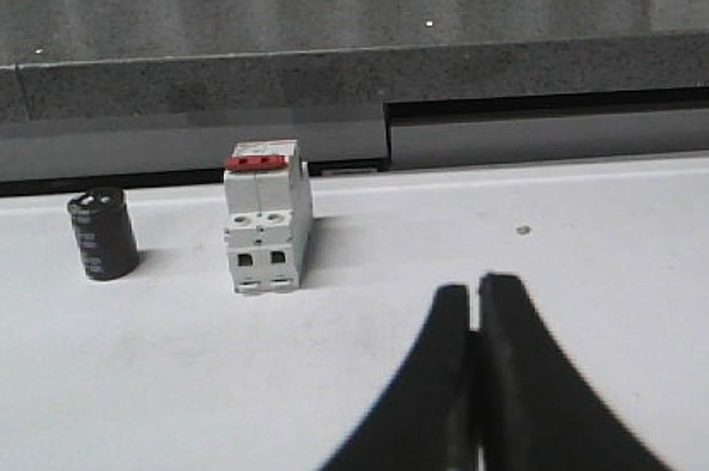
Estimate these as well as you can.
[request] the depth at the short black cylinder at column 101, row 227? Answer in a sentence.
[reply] In camera coordinates, the short black cylinder at column 101, row 227 has a depth of 47.2 centimeters.
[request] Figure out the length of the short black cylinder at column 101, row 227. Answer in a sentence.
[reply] The longest side of the short black cylinder at column 101, row 227 is approximately 5.2 centimeters.
